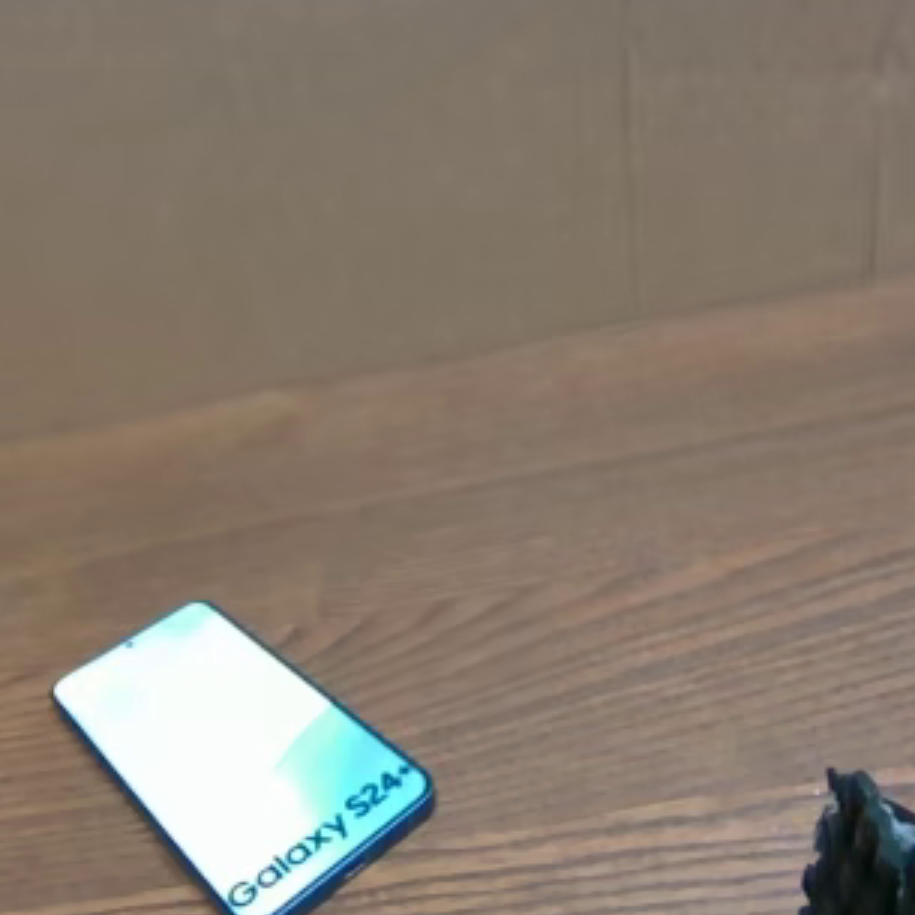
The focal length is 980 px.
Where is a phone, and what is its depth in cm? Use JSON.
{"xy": [262, 778], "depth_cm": 32.5}
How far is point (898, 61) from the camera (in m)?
0.550
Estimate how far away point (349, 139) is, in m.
0.562
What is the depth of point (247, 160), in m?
0.566
